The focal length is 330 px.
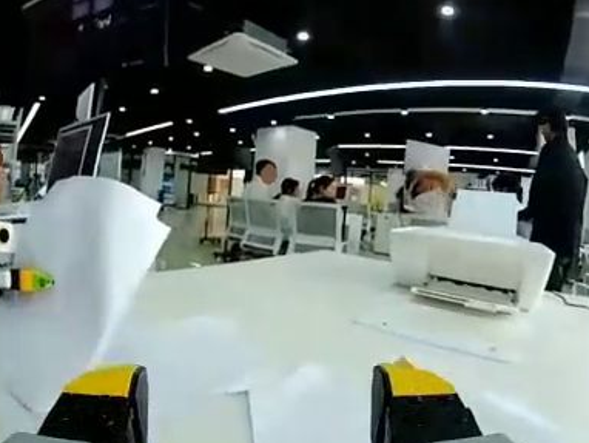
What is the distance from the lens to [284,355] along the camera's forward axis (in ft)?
1.309

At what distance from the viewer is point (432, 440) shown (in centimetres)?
5.7

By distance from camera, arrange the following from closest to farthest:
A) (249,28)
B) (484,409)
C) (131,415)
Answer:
(131,415)
(484,409)
(249,28)

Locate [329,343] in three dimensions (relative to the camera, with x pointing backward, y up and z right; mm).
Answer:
(-447, -176, 53)

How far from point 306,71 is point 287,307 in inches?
168.11

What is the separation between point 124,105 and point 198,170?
71.43 inches

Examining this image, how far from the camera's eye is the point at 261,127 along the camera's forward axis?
5.631 meters

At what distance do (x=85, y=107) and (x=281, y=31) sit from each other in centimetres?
238.0

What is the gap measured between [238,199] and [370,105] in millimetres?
3055

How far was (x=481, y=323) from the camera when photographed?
52.5 cm

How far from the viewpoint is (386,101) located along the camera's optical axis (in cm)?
497.5

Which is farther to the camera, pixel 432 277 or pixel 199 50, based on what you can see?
pixel 199 50

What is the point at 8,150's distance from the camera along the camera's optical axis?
3142mm

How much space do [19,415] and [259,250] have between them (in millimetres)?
3149

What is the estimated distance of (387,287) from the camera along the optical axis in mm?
772

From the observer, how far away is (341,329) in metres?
0.501

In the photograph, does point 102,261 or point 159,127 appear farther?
point 159,127

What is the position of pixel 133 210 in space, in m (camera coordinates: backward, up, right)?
(-0.356, 0.013, -0.193)

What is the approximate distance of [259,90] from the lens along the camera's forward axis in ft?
15.887

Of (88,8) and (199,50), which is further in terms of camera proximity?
(199,50)

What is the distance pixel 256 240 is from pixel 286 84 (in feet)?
8.610

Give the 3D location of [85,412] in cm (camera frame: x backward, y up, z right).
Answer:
(-6.2, -5.2, -5.4)

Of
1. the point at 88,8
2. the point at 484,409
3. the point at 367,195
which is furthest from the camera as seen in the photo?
the point at 367,195
